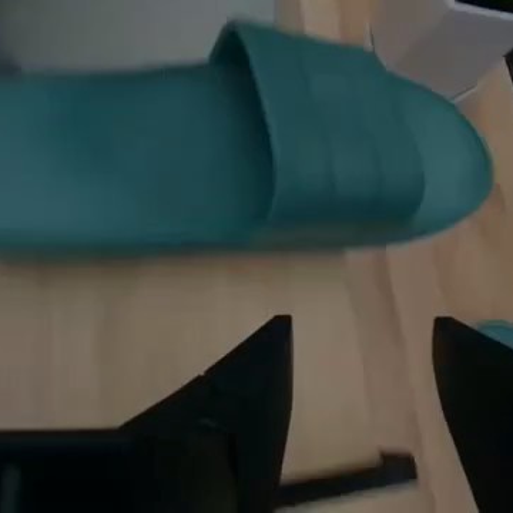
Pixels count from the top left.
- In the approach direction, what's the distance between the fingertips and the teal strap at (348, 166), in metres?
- around 0.099 metres
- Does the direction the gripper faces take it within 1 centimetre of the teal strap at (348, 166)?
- no
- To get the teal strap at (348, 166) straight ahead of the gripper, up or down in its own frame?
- up
